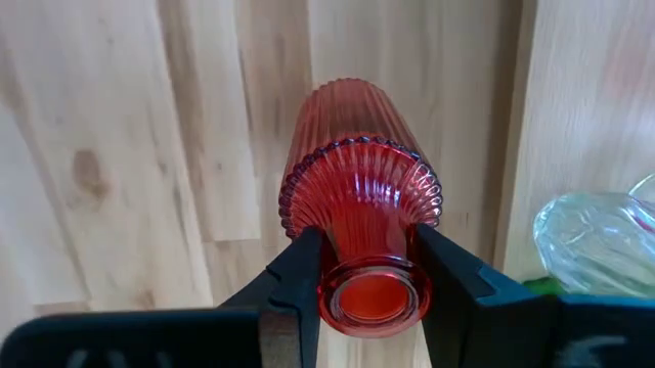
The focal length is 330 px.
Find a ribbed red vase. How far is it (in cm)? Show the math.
Pixel: (360, 190)
Edge pixels: (279, 198), (438, 218)
Apparent size = sqrt((438 - 279)^2 + (218 - 198)^2) = 160 px
True size: about 5.3 cm
Depth = focal length * true size / apparent size = 330 * 5.3 / 160 = 10.9 cm
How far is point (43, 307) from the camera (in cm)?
25.1
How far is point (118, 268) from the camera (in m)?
0.24
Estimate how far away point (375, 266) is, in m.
0.08
